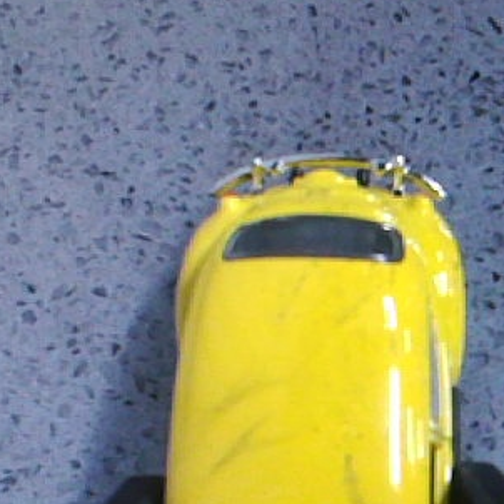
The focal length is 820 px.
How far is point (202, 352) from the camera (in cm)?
10.8
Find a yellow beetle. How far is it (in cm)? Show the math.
Location: (321, 304)
Opposite edges: (169, 453), (453, 453)
Size in the image = 453 - 169 = 284 px
Actual size ≈ 3.8 cm
Distance = focal length · actual size / size in the image = 820 · 3.8 / 284 = 11.0 cm
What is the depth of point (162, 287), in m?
0.163
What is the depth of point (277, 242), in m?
0.110
